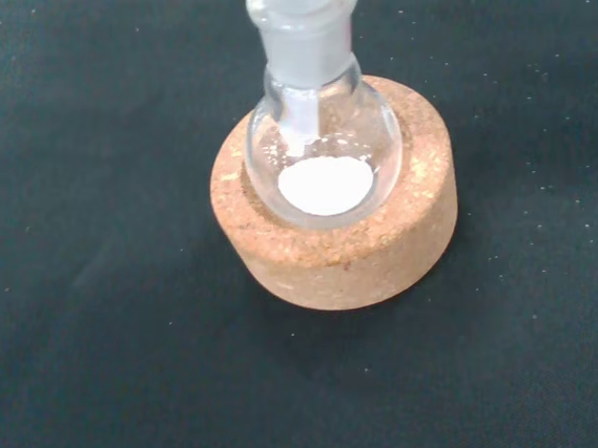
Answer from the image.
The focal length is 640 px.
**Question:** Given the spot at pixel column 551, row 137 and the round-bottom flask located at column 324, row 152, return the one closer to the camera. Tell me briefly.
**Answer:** Closer: the round-bottom flask located at column 324, row 152

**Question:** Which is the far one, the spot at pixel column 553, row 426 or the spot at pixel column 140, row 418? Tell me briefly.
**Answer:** The more distant is the spot at pixel column 140, row 418.

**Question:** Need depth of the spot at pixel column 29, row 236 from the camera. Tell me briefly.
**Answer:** Approximately 262 mm.

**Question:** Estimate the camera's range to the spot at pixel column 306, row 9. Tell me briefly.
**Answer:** 149 mm, roughly.

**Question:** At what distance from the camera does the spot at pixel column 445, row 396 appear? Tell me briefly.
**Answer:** The camera is 183 mm from the spot at pixel column 445, row 396.

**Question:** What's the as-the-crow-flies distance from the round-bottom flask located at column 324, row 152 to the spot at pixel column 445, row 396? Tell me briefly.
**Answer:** Somewhere around 79 mm.

